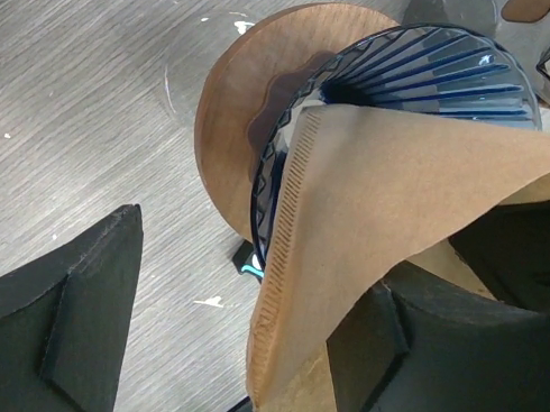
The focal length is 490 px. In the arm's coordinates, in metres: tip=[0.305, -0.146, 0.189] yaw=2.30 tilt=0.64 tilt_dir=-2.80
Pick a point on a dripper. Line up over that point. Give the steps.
Dripper: pixel (421, 70)
Going straight down, the gripper lands at: (225, 214)
Gap right in the image ≈ 0.053 m
Gap up in the image ≈ 0.044 m
Image right, in the arm's axes = (cos(yaw), sin(yaw)) = (cos(2.30), sin(2.30)) = (-0.666, 0.746)
Image up, in the arm's axes = (-sin(yaw), cos(yaw)) = (-0.746, -0.666)
Move = gap right × image right + gap up × image up = 0.053 × (-0.666, 0.746) + 0.044 × (-0.746, -0.666) = (-0.068, 0.010) m
Target = tip + move = (0.305, -0.146) + (-0.068, 0.010) = (0.237, -0.136) m
Length of the move = √((-0.068)² + 0.010²) = 0.069 m
Lined up before moving (within 0.02 m)? 0.069 ≥ 0.02, so no
